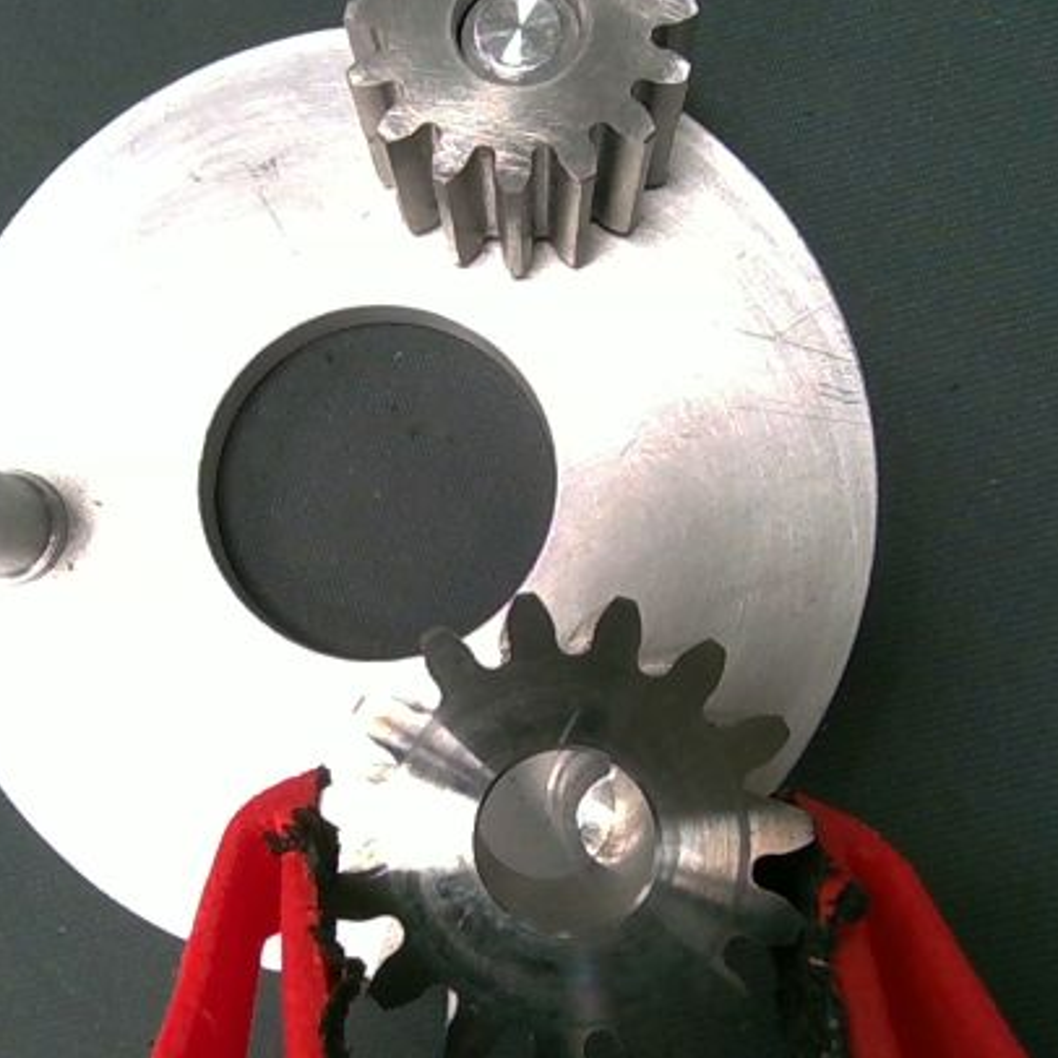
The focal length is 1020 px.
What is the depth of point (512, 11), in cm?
11.8
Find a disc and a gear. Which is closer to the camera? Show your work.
Disc: pixel (220, 233), depth ~ 14.4 cm
Gear: pixel (522, 66), depth ~ 11.8 cm
Comparison: 11.8 < 14.4
Answer: gear
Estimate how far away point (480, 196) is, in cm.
12.7
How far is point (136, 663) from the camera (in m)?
0.140
